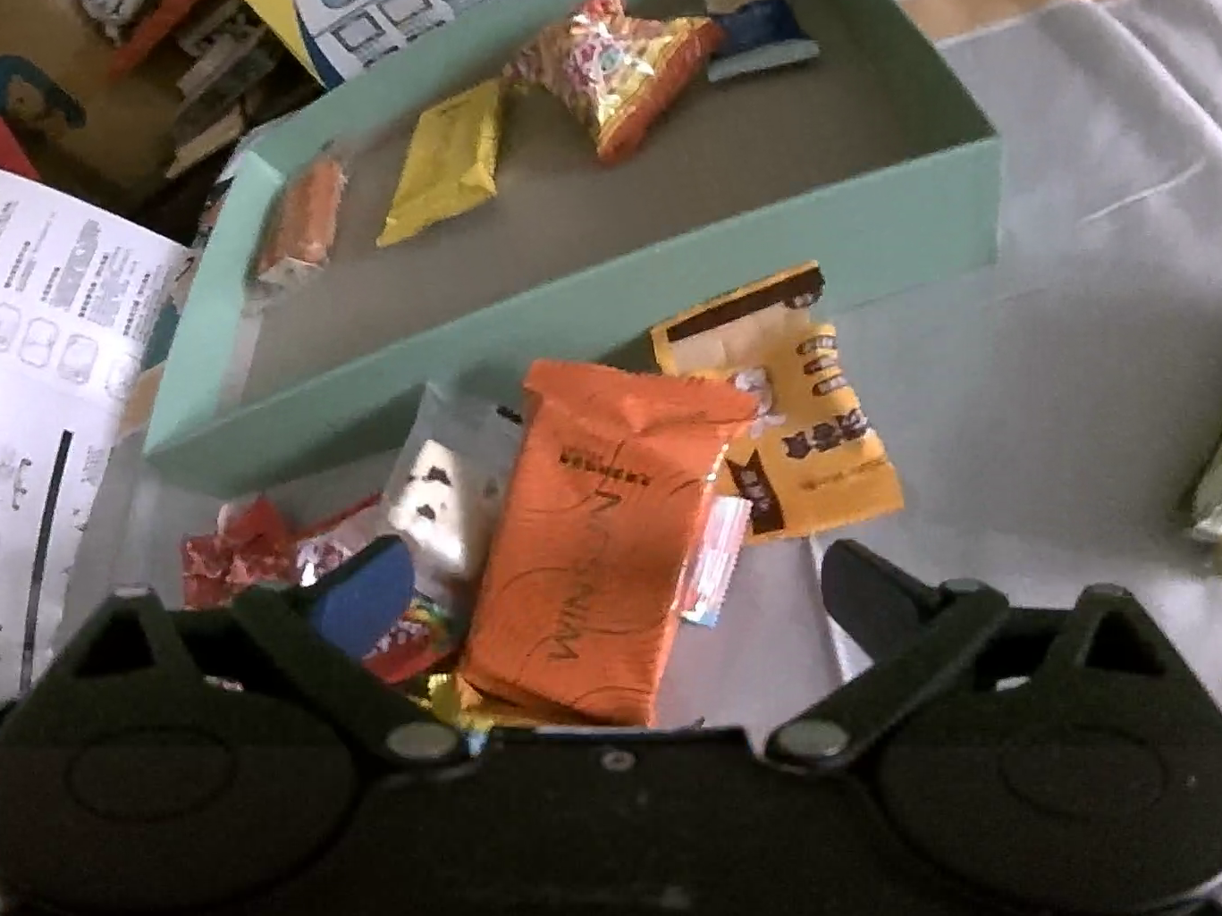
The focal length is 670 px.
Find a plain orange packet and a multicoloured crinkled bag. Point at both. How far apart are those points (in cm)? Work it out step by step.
Plain orange packet: at (598, 556), depth ≈ 17.7 cm
Multicoloured crinkled bag: at (615, 63), depth ≈ 27.5 cm
Offset across the image ≈ 19.2 cm
Depth offset = 27.5 − 17.7 = 9.8 cm
Distance = √(offset across the image² + depth offset²) = √(19.2² + 9.8²) = 21.6 cm
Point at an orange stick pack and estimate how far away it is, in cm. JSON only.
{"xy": [303, 220], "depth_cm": 35.2}
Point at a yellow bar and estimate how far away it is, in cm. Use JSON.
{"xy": [446, 166], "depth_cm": 31.9}
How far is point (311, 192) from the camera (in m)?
0.363
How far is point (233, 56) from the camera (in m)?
0.542
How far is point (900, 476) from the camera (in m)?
0.187
